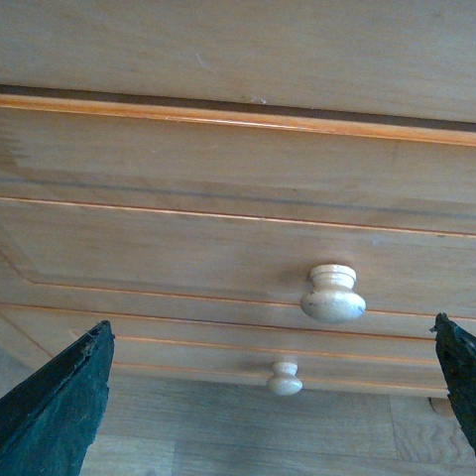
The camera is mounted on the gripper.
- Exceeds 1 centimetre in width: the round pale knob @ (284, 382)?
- yes
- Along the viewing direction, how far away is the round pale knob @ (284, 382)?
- 274 millimetres, roughly.
